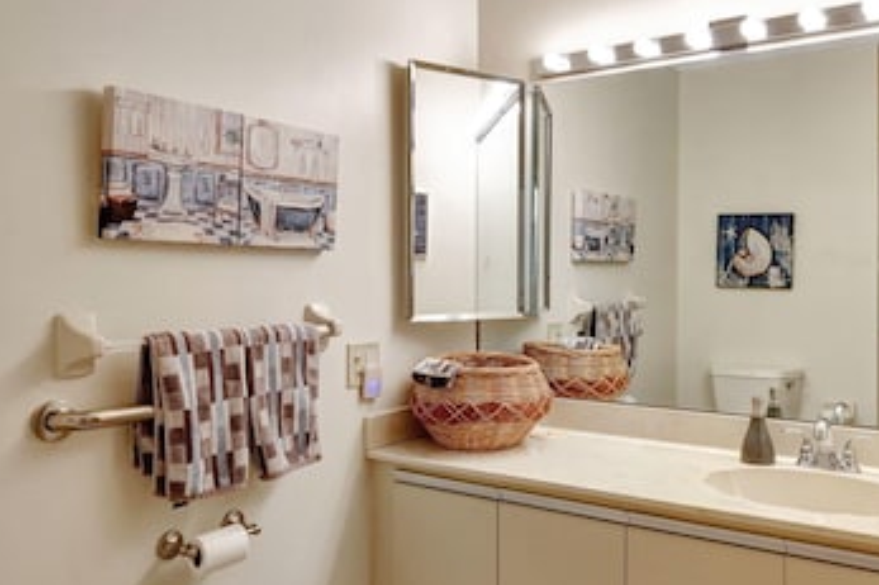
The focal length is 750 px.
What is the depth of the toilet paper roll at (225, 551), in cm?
164.2
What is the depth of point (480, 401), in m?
2.126
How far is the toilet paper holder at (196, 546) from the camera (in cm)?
163.8
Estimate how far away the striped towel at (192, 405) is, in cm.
156.5
